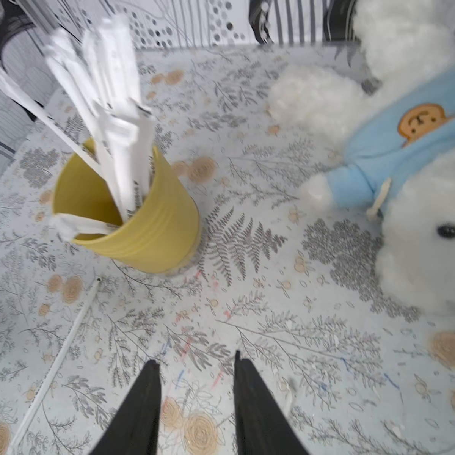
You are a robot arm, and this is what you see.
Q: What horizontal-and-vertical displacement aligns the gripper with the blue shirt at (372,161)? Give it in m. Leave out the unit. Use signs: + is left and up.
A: [-0.166, 0.032]
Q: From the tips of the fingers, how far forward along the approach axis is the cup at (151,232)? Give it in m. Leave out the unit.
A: 0.142
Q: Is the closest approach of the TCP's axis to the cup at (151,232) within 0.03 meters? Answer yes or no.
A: no
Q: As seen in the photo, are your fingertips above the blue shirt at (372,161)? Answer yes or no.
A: no
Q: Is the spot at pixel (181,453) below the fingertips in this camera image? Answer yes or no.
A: yes
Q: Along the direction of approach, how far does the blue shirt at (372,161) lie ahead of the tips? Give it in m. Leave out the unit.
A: 0.184
